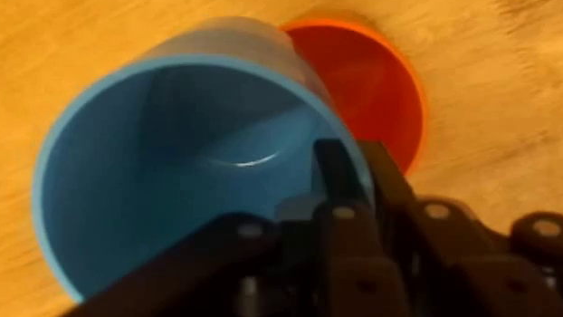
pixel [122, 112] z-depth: 7.2 in
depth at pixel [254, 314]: 4.8 in
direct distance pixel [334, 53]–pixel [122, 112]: 5.4 in
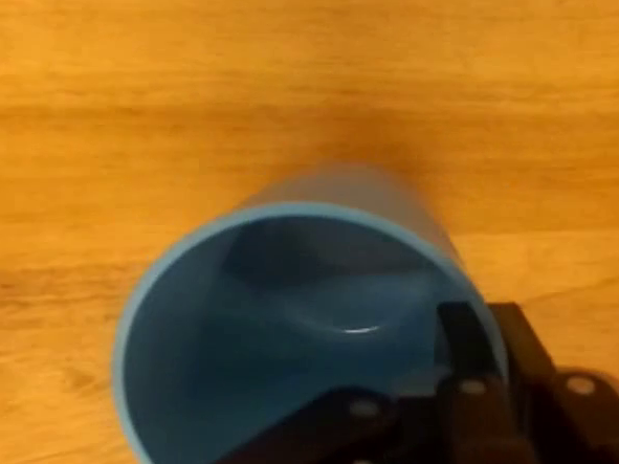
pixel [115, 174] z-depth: 8.5 in
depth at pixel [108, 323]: 9.0 in
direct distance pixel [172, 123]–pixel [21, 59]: 1.6 in
